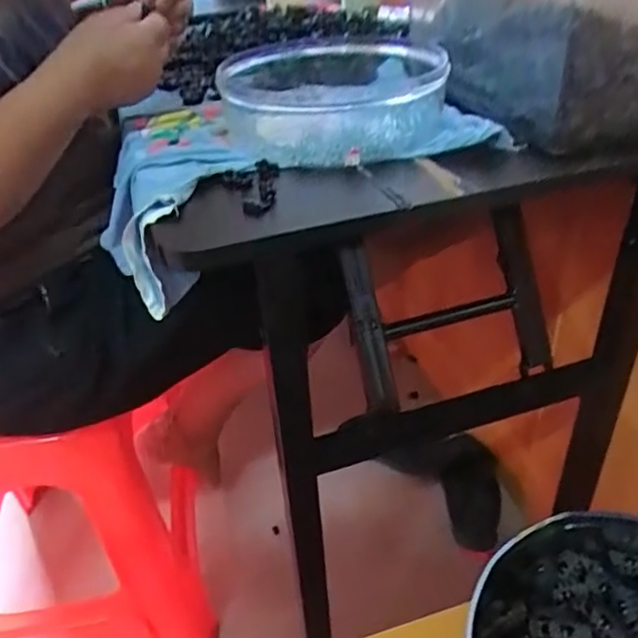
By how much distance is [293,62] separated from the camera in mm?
605

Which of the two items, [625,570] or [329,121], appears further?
[329,121]

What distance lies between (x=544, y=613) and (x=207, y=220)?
32.3cm

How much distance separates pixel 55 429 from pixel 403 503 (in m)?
0.72

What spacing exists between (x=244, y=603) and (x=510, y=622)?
79.5 centimetres

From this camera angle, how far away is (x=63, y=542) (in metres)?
1.16

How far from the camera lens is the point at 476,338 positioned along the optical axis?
1.25 m

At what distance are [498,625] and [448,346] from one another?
3.100 ft

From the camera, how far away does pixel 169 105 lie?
63.8 cm

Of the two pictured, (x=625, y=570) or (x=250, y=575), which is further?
(x=250, y=575)

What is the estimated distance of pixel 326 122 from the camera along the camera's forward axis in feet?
1.72

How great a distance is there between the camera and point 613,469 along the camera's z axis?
2.430 ft

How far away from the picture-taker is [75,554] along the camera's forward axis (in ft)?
3.86

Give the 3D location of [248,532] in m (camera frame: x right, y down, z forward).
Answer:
(-0.124, 0.373, 1.061)

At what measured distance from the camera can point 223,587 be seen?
3.414 ft

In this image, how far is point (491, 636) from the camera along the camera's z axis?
345 millimetres

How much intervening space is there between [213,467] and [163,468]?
15.8 centimetres

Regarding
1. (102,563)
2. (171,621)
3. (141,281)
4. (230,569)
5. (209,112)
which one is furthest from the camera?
(102,563)

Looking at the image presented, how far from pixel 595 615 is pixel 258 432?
76.8 centimetres

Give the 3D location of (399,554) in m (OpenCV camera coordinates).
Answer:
(0.155, 0.455, 1.176)

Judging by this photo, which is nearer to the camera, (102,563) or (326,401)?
(326,401)

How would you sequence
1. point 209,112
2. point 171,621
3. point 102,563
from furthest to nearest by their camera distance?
point 102,563 > point 171,621 > point 209,112

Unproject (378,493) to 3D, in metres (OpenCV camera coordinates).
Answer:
(0.114, 0.334, 1.165)
